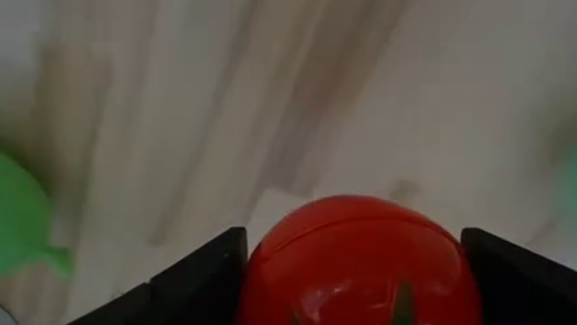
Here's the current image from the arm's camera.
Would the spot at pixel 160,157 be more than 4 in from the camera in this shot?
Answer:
yes
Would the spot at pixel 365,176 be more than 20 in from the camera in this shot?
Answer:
no
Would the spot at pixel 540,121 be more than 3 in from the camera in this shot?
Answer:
yes
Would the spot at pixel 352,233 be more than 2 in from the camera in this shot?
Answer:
yes
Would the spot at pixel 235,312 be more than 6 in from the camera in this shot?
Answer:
no
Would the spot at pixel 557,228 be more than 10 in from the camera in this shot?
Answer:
no
